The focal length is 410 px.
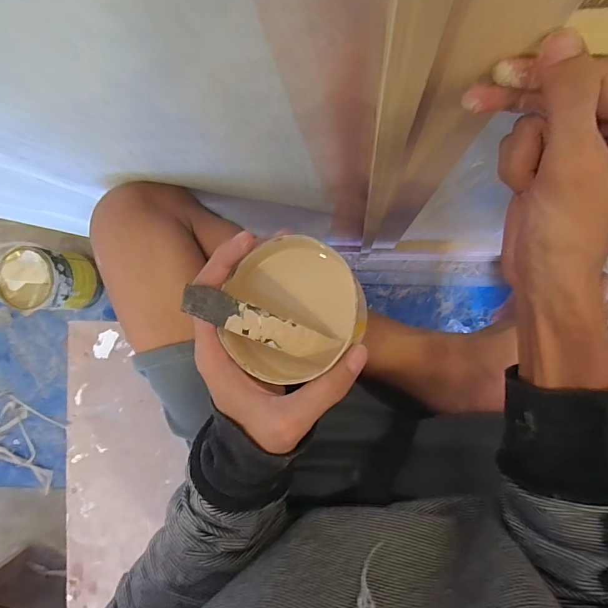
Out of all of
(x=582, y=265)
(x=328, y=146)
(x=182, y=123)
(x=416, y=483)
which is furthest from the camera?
(x=416, y=483)

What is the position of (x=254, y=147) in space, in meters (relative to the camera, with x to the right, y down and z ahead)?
(-0.041, -0.129, 0.338)

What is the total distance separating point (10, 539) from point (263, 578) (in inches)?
53.29

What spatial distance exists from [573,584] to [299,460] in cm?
22.0

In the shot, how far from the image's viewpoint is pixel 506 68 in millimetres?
193

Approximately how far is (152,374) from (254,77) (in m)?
0.303

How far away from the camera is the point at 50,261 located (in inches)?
38.75

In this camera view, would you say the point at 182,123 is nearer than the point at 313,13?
No

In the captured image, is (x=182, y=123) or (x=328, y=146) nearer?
(x=182, y=123)

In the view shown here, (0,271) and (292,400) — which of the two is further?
(0,271)

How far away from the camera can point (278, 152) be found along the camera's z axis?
0.353 metres

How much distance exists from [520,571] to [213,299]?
0.796 feet

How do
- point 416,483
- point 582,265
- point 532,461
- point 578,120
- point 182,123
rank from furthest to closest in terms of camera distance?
point 416,483 > point 182,123 > point 532,461 > point 582,265 > point 578,120

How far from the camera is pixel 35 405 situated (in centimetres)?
122.5

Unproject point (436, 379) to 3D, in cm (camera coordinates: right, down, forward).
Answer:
(14.1, 8.0, 43.9)

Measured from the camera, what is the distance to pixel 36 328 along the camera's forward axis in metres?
1.213

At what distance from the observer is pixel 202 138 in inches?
12.67

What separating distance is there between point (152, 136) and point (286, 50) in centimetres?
16.0

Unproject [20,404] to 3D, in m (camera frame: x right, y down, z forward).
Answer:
(-0.838, 0.297, 1.190)

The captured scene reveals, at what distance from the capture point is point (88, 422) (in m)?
0.543

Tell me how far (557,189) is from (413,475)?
0.290 metres

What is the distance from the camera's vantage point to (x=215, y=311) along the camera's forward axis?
0.782 feet

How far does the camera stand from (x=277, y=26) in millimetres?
186
